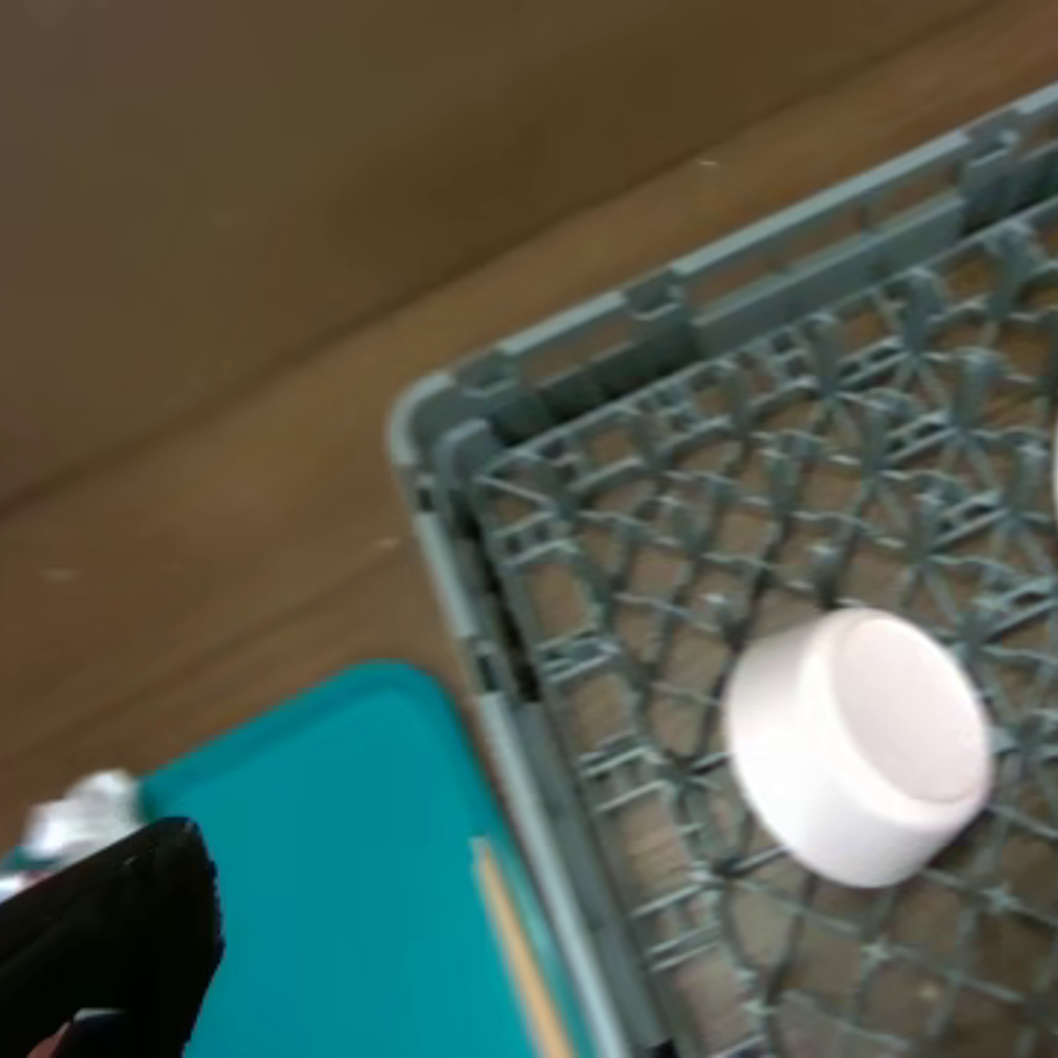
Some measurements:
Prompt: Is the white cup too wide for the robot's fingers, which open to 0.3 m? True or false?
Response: false

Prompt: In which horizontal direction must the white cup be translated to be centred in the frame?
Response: left

